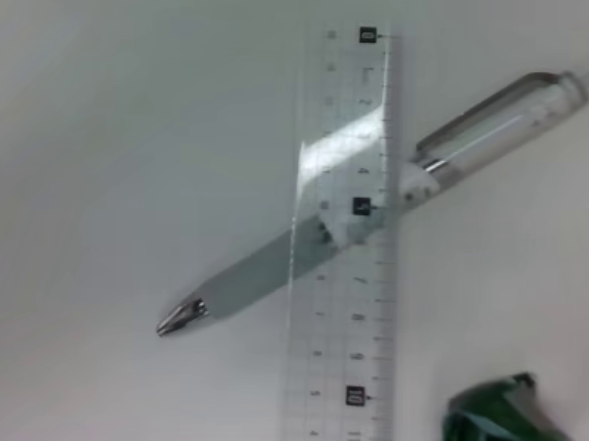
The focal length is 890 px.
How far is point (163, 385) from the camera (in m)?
0.250
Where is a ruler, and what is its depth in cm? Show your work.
Position in the image: (341, 320)
Edges: (294, 233), (395, 236)
Span in pixels = √((395 - 294)² + (236 - 233)²) = 101 px
Physical span ≈ 2.8 cm
Distance = focal length × physical span / span in pixels = 890 × 2.8 / 101 = 24.7 cm
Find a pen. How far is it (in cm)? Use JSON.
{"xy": [529, 106], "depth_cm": 25.4}
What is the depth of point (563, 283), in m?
0.243
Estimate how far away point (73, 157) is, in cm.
27.7
